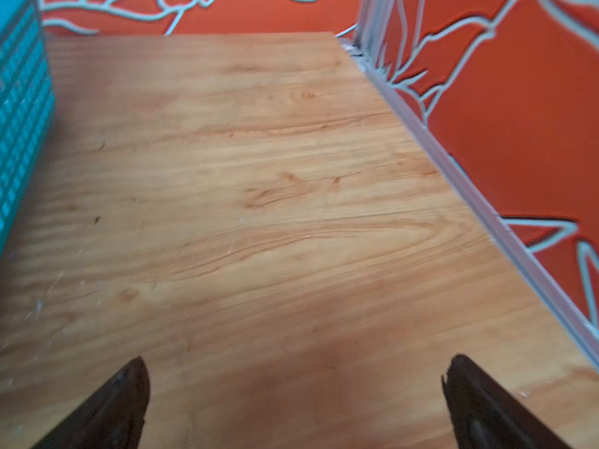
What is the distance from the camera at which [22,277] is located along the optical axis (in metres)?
0.188

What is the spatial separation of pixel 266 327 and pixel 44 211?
0.569 ft

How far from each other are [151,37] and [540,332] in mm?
478

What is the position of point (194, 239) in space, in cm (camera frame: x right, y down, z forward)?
(-7.3, 0.9, 21.7)

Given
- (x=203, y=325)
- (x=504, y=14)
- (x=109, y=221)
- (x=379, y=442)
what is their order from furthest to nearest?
(x=504, y=14) → (x=109, y=221) → (x=203, y=325) → (x=379, y=442)

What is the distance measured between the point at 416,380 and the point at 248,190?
16.5 centimetres

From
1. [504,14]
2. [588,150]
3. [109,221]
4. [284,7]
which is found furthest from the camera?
[284,7]

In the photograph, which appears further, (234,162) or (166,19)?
(166,19)

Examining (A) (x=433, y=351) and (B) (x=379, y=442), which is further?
(A) (x=433, y=351)

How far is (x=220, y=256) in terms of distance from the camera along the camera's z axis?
0.693 ft

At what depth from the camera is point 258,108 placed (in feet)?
1.027

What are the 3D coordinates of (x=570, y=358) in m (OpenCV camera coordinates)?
(0.168, 0.077, 0.200)

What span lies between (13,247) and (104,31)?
317 mm

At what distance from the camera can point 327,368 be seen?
180 mm

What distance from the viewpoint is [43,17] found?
0.354 metres

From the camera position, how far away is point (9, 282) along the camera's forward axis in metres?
0.186

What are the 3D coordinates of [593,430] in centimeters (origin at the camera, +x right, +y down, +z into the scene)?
(15.9, 10.3, 17.8)

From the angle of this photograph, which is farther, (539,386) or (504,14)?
(504,14)

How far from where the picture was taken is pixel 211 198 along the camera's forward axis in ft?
0.783

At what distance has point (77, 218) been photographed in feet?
0.704

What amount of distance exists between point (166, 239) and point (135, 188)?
5.5 cm

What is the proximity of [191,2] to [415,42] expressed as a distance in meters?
0.305

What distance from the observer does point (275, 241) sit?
0.223 meters
